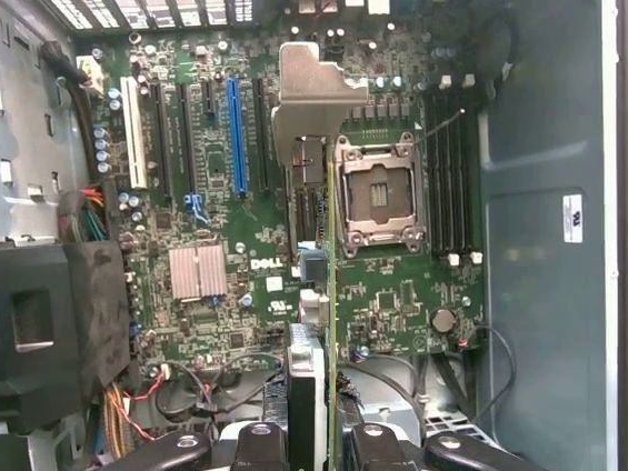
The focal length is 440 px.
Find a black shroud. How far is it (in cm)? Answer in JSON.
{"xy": [35, 326], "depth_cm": 23.3}
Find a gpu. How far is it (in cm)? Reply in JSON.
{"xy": [310, 380], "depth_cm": 12.6}
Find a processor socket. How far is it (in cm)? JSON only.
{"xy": [380, 196], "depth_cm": 37.2}
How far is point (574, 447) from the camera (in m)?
0.283
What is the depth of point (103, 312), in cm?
29.2
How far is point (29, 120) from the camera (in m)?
0.268
